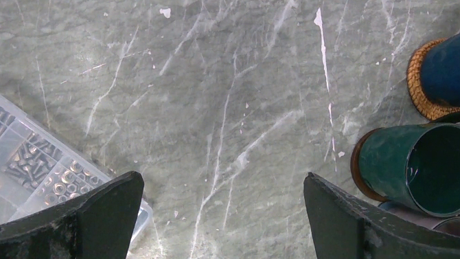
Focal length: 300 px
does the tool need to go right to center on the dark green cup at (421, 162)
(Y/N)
Y
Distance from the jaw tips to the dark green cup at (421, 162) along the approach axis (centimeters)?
12.6
